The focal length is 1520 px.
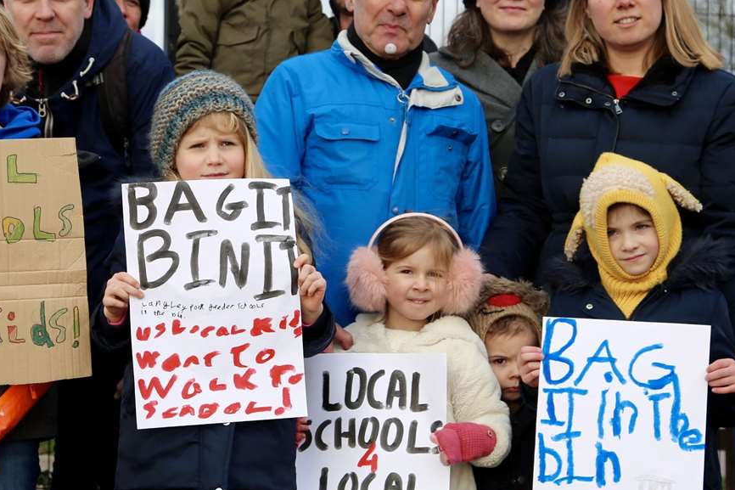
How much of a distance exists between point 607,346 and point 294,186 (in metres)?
1.11

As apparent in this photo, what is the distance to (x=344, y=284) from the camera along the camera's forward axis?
15.7ft

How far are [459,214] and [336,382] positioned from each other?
85 centimetres

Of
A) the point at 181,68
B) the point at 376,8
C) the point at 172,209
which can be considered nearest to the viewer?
the point at 172,209

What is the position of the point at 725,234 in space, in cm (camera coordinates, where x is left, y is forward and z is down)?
(-107, 462, -3)

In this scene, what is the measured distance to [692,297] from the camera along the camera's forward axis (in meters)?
4.44

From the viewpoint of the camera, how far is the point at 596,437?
441 cm

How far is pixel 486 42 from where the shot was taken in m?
5.51

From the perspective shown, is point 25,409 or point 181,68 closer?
point 25,409

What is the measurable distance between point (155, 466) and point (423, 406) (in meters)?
0.81

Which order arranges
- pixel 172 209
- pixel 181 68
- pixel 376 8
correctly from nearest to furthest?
pixel 172 209 < pixel 376 8 < pixel 181 68

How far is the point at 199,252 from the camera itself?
4.12m

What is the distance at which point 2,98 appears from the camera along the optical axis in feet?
15.3

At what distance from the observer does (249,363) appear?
4147 millimetres

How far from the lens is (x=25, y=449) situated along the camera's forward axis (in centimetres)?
438

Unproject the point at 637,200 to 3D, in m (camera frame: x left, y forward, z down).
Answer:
(-0.77, 4.38, -0.13)

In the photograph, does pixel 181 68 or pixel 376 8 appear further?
pixel 181 68

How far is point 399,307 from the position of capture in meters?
4.52

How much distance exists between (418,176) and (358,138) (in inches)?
8.9

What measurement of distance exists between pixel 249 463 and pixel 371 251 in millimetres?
760

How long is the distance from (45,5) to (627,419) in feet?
7.31

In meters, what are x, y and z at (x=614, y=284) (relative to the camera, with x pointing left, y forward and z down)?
(-0.72, 4.50, 0.11)
